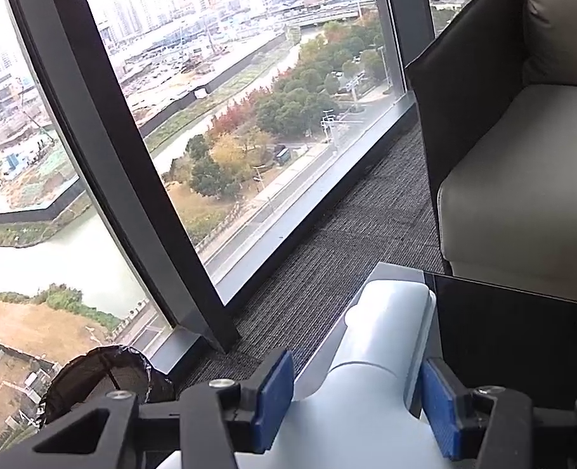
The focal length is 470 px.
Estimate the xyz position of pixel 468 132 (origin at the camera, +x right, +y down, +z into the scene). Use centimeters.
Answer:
(34.4, -20.4, 85.2)

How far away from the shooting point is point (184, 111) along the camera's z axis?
1.23 m

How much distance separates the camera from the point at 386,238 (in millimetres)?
1398

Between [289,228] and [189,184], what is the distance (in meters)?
0.37

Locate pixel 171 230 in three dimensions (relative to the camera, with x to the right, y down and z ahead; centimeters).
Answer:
(-27.5, -1.2, 107.7)

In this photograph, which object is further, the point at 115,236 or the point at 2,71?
the point at 115,236

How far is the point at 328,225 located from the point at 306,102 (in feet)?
1.50

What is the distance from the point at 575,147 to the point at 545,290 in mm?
282

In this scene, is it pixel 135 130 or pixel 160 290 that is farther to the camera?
pixel 160 290

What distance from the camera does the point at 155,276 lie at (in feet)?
3.88

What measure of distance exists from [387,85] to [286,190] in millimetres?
843

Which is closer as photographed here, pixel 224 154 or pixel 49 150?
pixel 49 150

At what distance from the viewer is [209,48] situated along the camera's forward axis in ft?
4.15

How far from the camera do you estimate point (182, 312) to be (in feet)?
4.01

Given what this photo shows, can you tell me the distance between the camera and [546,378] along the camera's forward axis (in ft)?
1.23

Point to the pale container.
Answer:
(381, 364)

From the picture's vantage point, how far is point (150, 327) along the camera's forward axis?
124.3cm

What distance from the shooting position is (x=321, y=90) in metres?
1.69
